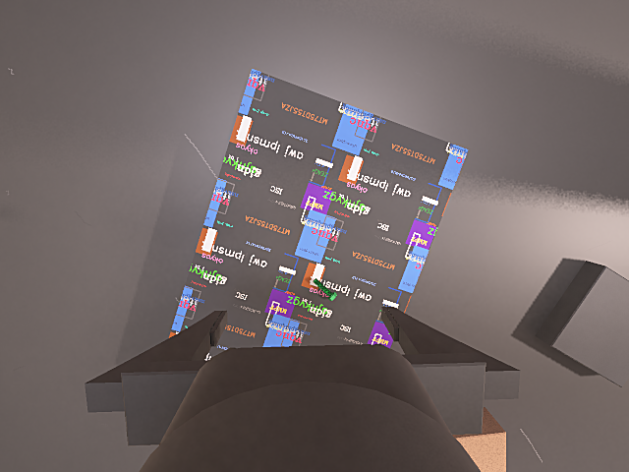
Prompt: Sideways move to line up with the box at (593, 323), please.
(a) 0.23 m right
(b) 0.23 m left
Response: (a)

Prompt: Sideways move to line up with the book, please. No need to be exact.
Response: 0.01 m right.

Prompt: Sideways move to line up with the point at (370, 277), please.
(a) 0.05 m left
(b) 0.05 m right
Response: (b)

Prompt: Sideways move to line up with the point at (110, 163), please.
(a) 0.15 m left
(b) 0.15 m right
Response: (a)

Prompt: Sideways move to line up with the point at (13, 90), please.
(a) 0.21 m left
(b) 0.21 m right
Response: (a)

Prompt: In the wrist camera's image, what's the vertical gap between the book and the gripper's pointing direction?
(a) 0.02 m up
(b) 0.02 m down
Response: (a)

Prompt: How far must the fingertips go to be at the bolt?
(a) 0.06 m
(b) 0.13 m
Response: (b)

